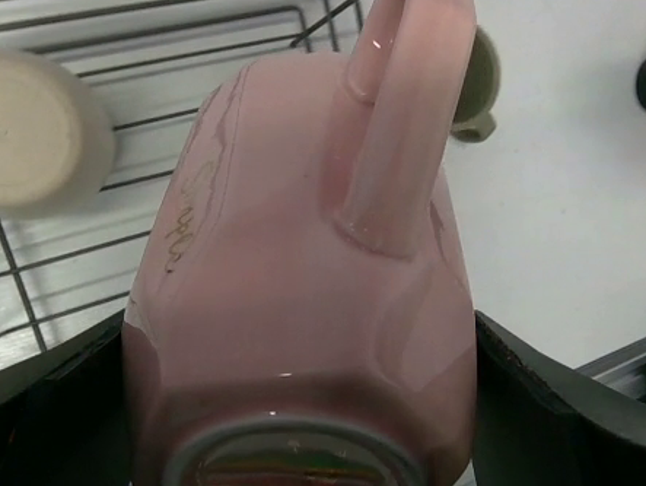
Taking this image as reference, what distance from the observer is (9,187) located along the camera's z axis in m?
0.202

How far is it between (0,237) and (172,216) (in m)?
0.249

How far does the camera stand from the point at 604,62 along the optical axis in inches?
17.70

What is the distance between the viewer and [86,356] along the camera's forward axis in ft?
0.346

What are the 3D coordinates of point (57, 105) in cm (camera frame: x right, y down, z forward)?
(-9.5, -4.9, 20.4)

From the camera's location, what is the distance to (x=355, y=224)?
10.1cm

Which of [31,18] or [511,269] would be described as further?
[511,269]

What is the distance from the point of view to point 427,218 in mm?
114

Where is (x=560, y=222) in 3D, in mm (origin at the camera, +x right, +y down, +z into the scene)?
(191, -16, 456)

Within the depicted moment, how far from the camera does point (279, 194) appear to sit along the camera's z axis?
0.351 feet

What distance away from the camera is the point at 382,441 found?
0.303ft

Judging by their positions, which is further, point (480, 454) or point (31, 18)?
point (31, 18)

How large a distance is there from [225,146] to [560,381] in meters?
0.081

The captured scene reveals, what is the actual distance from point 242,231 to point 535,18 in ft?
1.309

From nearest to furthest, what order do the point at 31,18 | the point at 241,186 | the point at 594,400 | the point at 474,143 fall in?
the point at 594,400 < the point at 241,186 < the point at 31,18 < the point at 474,143

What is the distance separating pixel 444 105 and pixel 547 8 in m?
0.383

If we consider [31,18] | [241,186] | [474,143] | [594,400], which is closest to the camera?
[594,400]

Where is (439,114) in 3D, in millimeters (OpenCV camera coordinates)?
(21, -23, 104)

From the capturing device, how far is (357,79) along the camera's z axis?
118mm

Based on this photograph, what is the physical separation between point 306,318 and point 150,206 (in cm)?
27.4

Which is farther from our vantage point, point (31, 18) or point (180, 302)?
point (31, 18)

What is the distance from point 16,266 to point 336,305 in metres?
0.289

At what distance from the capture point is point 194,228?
0.109 meters
